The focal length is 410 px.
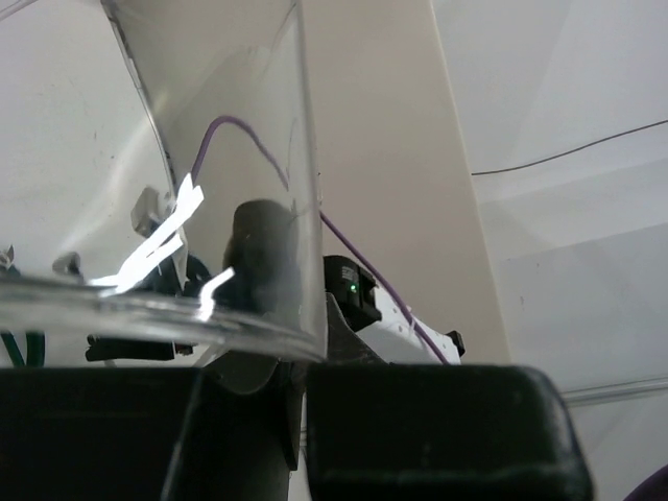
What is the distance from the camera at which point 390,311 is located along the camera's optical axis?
1.578ft

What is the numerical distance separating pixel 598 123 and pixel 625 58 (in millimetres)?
192

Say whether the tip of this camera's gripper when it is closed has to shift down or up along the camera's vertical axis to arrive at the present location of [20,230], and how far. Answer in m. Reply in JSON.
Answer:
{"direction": "up", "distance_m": 0.045}

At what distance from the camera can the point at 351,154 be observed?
2.740ft

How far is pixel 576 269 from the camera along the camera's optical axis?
92.7cm

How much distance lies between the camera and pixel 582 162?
1.318m

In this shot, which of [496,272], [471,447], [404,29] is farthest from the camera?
[496,272]

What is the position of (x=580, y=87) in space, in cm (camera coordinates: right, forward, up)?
(80.3, 127.8, 52.8)

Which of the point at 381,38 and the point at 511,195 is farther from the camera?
the point at 511,195

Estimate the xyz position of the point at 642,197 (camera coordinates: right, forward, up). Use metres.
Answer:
(0.839, 1.074, 0.150)

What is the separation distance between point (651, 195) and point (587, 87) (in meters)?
0.426

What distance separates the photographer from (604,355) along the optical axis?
955mm

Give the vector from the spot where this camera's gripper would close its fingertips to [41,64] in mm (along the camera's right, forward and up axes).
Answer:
(-387, 409, 279)

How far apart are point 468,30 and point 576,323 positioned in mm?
955

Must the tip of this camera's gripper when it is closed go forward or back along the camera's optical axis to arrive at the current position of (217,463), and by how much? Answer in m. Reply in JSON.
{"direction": "back", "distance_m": 0.107}

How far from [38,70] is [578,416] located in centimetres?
128.9

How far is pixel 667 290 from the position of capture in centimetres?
89.6

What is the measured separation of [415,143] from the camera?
2.621 ft

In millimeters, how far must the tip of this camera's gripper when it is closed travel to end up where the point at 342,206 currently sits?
728

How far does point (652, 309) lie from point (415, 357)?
73.9 cm

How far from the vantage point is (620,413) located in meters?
0.980

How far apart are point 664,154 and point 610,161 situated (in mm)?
148

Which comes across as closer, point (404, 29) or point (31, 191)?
point (31, 191)

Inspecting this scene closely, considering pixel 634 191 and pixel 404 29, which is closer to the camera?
pixel 404 29

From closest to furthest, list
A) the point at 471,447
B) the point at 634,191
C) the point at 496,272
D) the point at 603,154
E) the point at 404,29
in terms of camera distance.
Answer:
the point at 471,447 → the point at 404,29 → the point at 496,272 → the point at 634,191 → the point at 603,154

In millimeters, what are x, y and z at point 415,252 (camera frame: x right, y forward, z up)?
(187, 854, 5)

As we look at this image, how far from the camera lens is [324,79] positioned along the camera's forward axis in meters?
0.807
